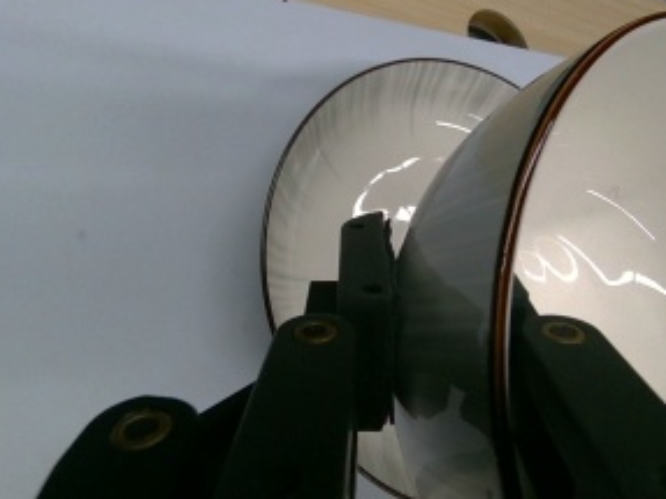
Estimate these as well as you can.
Please report the distance between the lens and the spot at 3,453. Answer in mm. Roughly 151 millimeters from the viewpoint.
Give me the range from the camera to the plate at 372,177. Answer in mm. Roughly 214 millimeters from the viewpoint.
Could you figure out which of the spot at 158,142 and the spot at 609,268 is farther away? The spot at 158,142 is more distant.
Tell me the distance between the camera and the spot at 52,172. Answer in mm. Close to 175 millimeters.
